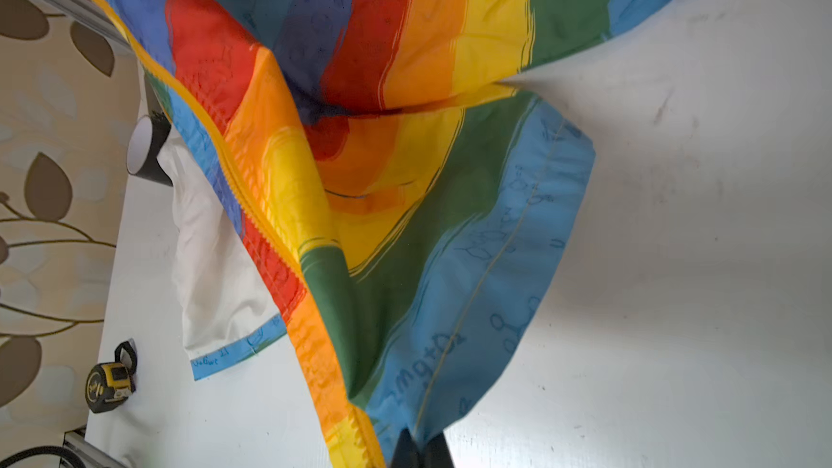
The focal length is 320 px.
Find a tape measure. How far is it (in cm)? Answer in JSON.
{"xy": [108, 386], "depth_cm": 45.9}
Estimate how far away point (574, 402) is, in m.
0.196
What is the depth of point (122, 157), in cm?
65.8
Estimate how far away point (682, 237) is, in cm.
18.1
